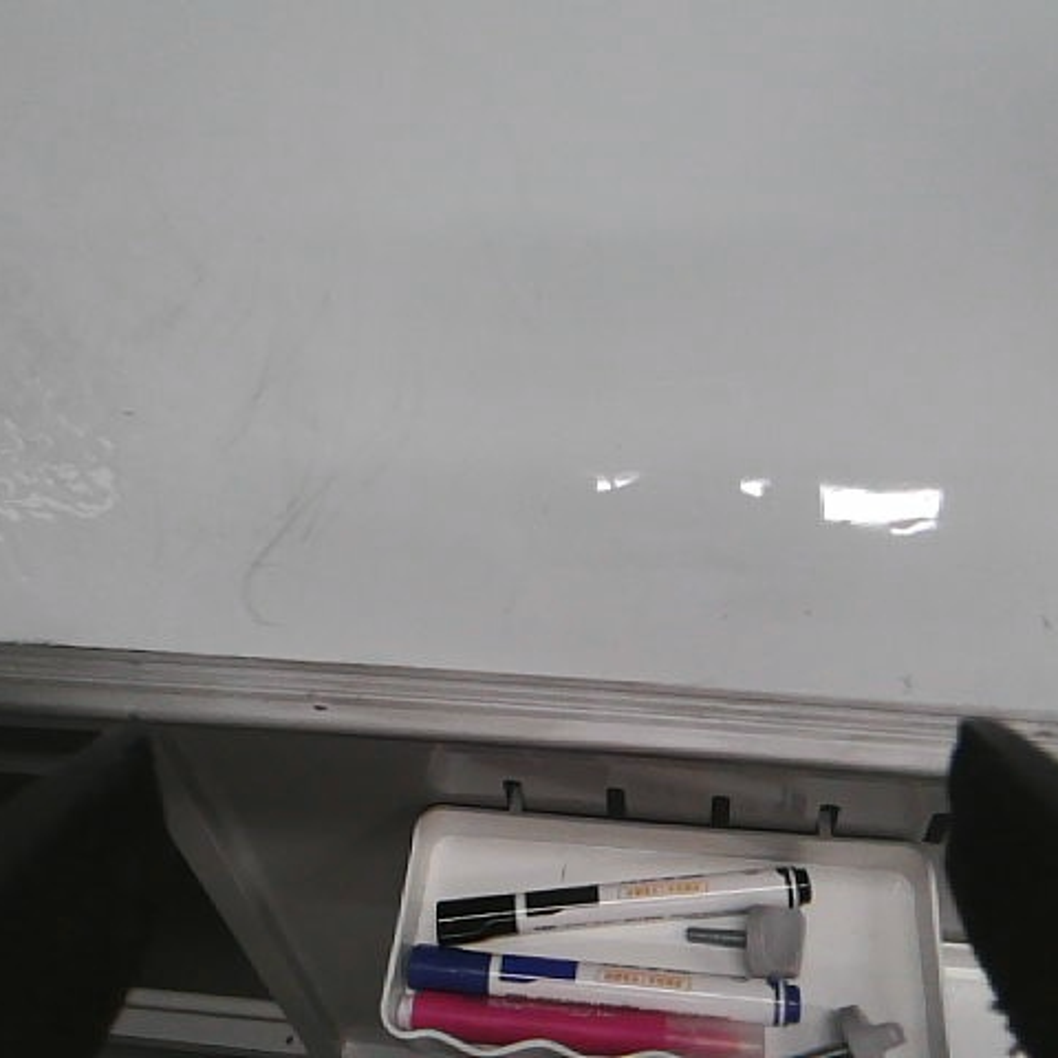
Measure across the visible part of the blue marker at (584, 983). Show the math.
Real size ≈ 14.0 cm
Opposite edges: (408, 965), (798, 1005)
Size in pixels = √((798 − 408)² + (1005 − 965)²) = 392 px
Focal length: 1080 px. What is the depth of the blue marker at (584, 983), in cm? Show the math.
Distance from the camera = focal length × real size ÷ size in pixels = 1080 × 14.0 ÷ 392 = 38.6 cm
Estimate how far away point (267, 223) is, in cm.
29.3
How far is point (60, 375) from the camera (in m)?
0.31
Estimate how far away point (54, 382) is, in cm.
30.6
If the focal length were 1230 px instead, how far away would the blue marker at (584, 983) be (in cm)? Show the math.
Distance from the camera = focal length × real size ÷ size in pixels = 1230 × 14.0 ÷ 392 = 43.9 cm
